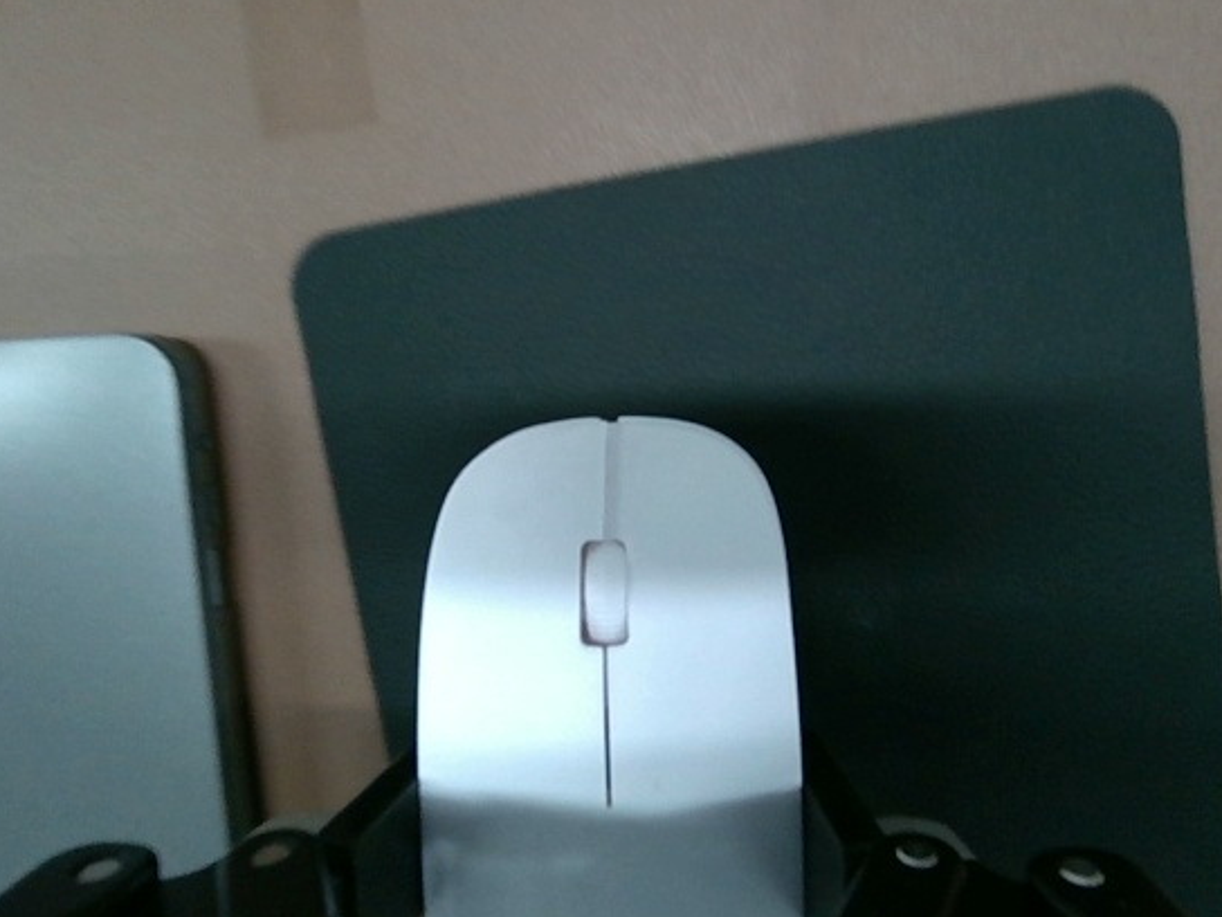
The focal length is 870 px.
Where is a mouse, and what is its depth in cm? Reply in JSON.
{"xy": [607, 713], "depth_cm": 13.2}
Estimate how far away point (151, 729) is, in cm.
16.9
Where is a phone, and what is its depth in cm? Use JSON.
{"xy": [97, 691], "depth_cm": 16.9}
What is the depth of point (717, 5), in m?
0.153
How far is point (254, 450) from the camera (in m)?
0.171
